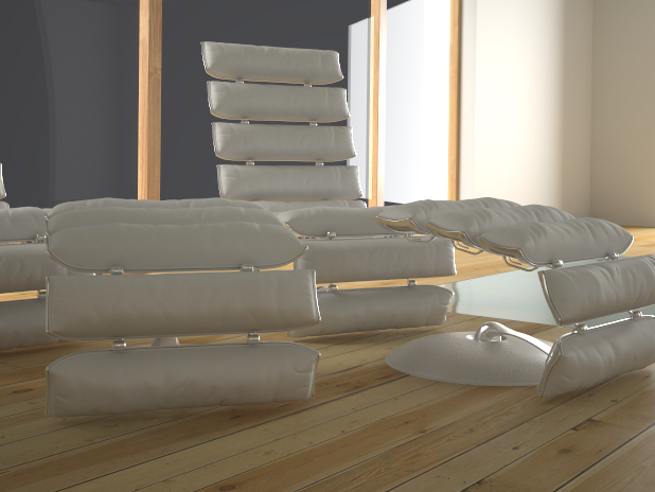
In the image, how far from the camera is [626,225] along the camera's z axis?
8.07m

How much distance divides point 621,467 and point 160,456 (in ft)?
2.72

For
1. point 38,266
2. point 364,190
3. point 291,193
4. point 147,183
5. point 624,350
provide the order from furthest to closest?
point 364,190
point 147,183
point 291,193
point 38,266
point 624,350

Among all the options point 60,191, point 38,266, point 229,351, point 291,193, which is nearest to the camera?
point 229,351

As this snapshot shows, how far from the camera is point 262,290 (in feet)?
6.54

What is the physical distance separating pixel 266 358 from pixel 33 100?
231 cm

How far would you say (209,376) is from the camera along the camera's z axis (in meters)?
1.97

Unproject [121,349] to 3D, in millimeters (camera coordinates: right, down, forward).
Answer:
(-422, 210, 1952)

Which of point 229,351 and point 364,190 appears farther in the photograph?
point 364,190

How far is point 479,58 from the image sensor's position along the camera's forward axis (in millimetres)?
6540

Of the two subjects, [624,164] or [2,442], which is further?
[624,164]

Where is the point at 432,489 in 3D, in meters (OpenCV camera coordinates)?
(0.17, 0.40, 1.59)

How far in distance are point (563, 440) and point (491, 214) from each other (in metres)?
0.67

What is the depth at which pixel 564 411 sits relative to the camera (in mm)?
2075

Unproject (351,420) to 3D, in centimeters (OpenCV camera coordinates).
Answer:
(5, 36, 199)

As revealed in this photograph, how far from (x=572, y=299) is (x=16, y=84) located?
261cm

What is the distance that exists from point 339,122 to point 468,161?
1.41 m

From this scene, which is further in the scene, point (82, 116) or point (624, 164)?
point (624, 164)

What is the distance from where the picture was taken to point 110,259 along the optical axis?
6.61 feet

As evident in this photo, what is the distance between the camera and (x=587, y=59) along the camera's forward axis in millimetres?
8063

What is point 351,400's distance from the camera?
7.07 ft

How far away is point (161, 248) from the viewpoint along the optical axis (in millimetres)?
2045

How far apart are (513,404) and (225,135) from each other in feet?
5.21
